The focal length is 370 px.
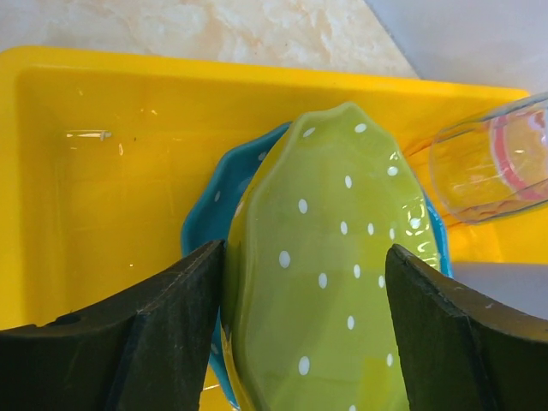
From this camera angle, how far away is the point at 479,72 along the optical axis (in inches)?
12.45

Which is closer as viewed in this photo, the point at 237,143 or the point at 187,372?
the point at 187,372

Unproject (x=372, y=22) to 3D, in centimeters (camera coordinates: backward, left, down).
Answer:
(-33.6, -9.2, -17.0)

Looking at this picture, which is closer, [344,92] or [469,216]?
[344,92]

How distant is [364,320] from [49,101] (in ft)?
0.59

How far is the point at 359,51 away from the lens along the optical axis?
0.32 metres

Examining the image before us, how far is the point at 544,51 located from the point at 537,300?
0.641 feet

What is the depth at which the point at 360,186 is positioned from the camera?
0.17 m

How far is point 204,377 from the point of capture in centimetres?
12.4

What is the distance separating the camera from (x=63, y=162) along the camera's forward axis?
21.5 centimetres

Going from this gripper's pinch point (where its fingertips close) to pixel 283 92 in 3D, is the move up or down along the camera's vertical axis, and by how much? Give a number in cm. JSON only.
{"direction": "up", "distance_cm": 8.6}

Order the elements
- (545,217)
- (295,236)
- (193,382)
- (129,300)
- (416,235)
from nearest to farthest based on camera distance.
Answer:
(129,300) → (193,382) → (295,236) → (416,235) → (545,217)

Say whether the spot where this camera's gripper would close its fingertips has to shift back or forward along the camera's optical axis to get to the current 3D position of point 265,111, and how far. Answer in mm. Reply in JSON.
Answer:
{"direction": "forward", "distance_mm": 86}

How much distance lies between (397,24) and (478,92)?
4.73 inches

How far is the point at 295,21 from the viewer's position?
303 mm

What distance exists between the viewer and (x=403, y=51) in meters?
0.35

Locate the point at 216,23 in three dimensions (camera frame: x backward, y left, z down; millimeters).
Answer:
(-275, 42, -134)

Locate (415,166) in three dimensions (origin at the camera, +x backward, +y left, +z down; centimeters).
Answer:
(-28.8, -11.3, -3.1)

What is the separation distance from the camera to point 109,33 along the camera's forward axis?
246 millimetres

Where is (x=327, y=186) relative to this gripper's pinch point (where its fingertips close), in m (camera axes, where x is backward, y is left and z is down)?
(-0.008, -0.011, -0.028)

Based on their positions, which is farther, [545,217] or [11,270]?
[545,217]

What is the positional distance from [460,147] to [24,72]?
0.25 m

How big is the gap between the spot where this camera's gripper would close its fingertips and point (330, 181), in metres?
0.03

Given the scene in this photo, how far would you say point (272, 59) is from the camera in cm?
28.6

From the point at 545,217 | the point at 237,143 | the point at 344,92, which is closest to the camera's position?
the point at 344,92

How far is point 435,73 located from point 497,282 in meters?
0.21

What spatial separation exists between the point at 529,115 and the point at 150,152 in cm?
23.2
